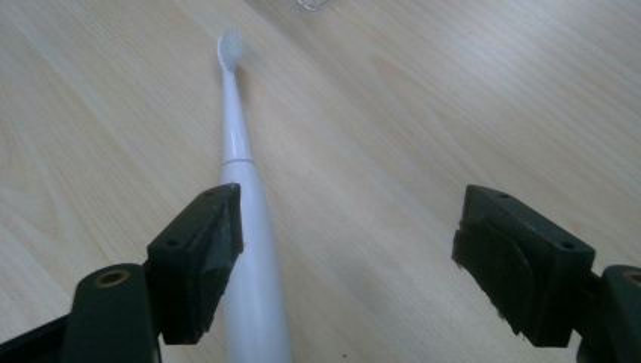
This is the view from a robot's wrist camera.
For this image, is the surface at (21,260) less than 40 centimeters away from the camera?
yep
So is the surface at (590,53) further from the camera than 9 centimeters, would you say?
yep
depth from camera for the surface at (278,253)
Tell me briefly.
15.9 centimeters from the camera.
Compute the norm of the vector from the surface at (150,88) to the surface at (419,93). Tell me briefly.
Roughly 15.7 centimeters in a straight line.
